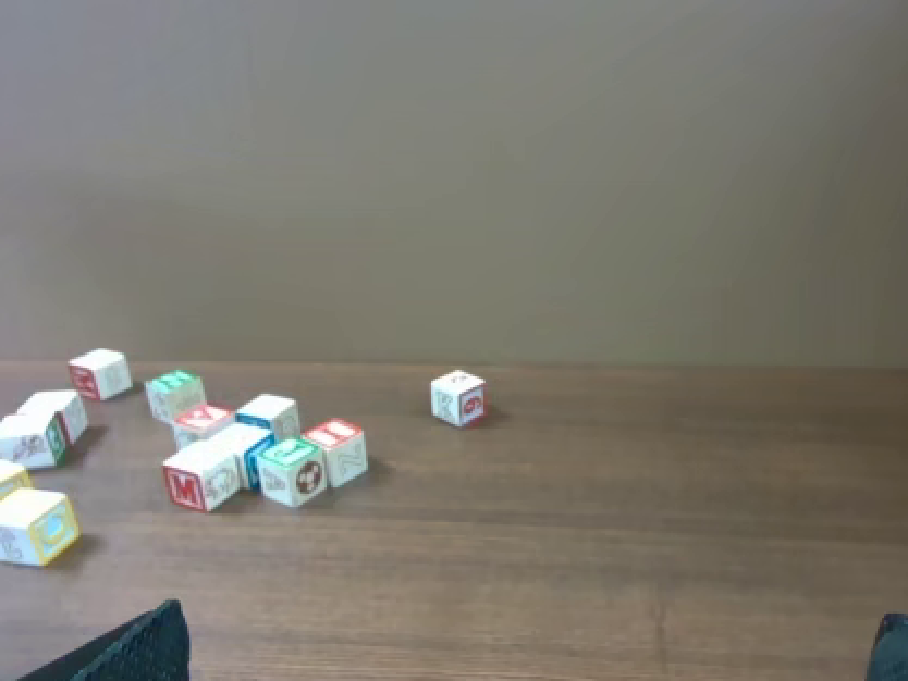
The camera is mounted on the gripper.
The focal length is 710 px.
Q: Is nudging the red drawing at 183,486 to the right in the camera frame the way to close the gap between it and the gripper?
A: yes
Q: Turn this photo upside down. Is the gripper then to the right or left of the pale wooden cube at 29,525?
A: left
Q: If a sheet slid horizontally across the camera's lens and covered the pale wooden cube at 29,525 before the red drawing, which side did it come in from, right or left?
A: left
